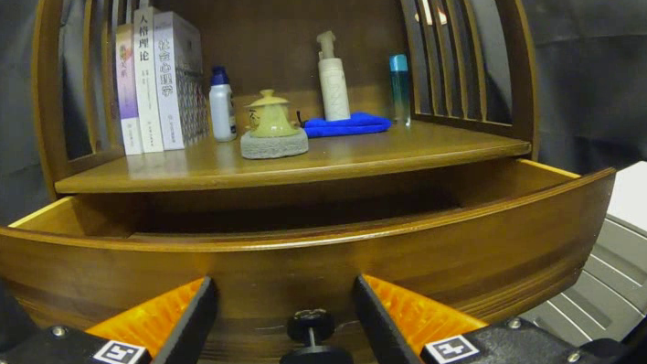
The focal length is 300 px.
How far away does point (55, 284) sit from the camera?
0.13 metres

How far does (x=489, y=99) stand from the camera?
0.35 meters

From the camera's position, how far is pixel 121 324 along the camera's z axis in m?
0.08

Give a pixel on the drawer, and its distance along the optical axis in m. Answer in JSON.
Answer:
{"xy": [291, 253], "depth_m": 0.139}

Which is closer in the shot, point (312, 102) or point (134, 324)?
point (134, 324)

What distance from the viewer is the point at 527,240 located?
6.41 inches

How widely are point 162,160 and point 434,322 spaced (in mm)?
351

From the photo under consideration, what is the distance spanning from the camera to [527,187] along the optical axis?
10.56 inches

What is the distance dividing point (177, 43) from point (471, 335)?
0.50 metres

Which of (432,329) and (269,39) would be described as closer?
(432,329)

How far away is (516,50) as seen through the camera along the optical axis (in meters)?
0.25

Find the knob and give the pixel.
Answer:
(313, 345)

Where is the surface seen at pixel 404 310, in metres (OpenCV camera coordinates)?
(0.036, 0.063, 0.114)

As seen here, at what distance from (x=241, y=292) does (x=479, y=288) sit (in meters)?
0.15

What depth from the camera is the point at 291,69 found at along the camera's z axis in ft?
1.79

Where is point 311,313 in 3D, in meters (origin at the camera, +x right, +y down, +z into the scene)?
(-0.004, 0.080, 0.145)

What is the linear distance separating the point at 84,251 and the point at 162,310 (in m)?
0.07

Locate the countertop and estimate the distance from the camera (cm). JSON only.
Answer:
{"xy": [327, 160], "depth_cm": 28.3}

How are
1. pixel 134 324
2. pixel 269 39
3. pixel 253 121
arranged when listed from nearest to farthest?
pixel 134 324 < pixel 253 121 < pixel 269 39

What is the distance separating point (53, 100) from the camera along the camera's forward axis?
214mm
